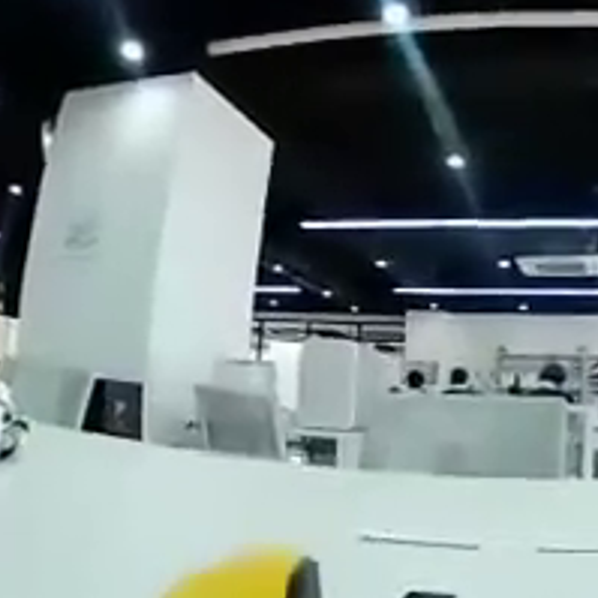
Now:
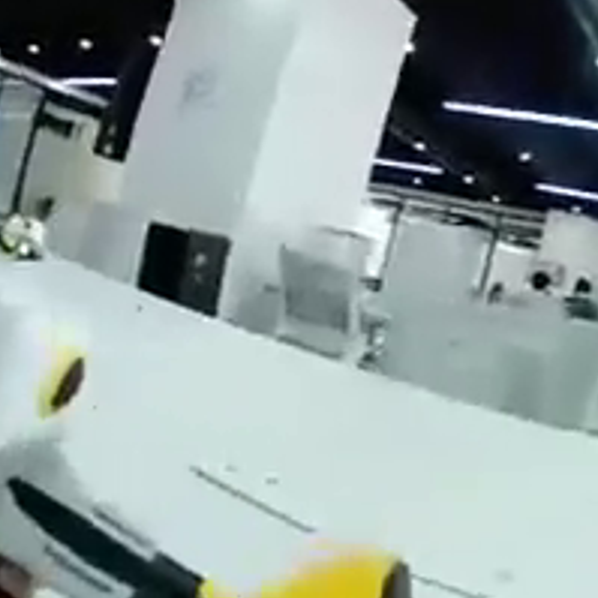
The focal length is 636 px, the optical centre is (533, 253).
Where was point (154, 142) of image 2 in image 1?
[44, 294]
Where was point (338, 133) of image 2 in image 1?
[220, 266]
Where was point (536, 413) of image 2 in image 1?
[525, 474]
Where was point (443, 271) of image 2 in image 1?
[352, 382]
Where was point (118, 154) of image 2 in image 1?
[11, 310]
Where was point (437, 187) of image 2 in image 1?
[294, 307]
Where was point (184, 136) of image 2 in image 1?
[76, 285]
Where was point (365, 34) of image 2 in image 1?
[232, 165]
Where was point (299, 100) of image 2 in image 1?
[184, 238]
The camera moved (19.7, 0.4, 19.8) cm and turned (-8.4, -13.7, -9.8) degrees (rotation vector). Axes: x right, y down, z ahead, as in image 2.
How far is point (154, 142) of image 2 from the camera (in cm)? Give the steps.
Same point in image 1: (44, 294)
Lens distortion: too large to triangulate
Depth by eye ≈ 292.4 cm
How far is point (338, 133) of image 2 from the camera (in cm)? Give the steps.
Same point in image 1: (220, 266)
Lens distortion: too large to triangulate
Depth by eye ≈ 333.1 cm
